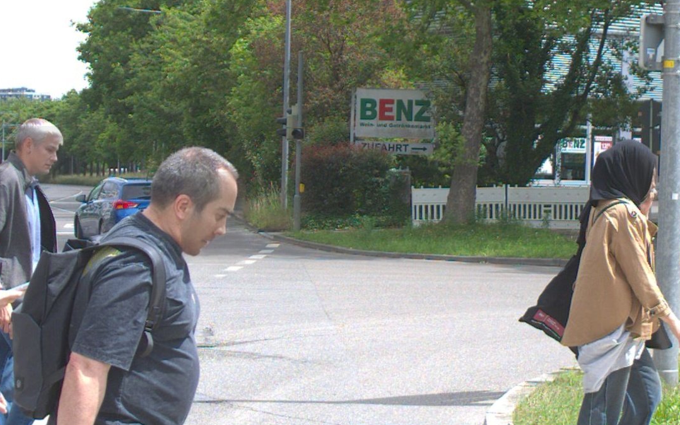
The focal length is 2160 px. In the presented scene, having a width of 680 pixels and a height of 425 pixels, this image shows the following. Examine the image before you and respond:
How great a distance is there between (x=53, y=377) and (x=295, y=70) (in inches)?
2223

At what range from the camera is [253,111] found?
63.5 meters

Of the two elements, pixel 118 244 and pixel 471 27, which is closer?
pixel 118 244

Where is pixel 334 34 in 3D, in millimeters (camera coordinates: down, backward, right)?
(-4869, -59547, -152)

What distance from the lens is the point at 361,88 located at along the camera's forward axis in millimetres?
59571

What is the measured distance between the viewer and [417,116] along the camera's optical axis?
181 ft

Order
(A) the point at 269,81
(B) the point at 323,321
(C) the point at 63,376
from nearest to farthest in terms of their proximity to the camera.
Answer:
(C) the point at 63,376 < (B) the point at 323,321 < (A) the point at 269,81

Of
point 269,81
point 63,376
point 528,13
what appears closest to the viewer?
point 63,376

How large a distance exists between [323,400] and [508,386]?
5.43 feet

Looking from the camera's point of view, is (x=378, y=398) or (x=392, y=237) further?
(x=392, y=237)

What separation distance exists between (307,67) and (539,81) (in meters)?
7.47

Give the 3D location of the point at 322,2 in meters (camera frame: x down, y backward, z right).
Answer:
(-5.68, -58.75, -0.49)

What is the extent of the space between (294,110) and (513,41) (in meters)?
8.22

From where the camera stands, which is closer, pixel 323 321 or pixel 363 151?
pixel 323 321

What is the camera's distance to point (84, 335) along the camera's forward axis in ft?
17.2

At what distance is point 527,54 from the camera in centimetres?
5284

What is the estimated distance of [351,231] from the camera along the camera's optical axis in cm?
4872

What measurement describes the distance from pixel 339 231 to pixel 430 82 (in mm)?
9269

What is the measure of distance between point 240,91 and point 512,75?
13.7 metres

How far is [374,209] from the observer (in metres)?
53.9

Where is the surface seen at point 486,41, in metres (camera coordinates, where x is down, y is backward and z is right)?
(-4.12, -52.55, 3.56)

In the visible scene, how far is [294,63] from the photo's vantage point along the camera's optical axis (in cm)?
6060

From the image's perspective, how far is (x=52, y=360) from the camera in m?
5.39
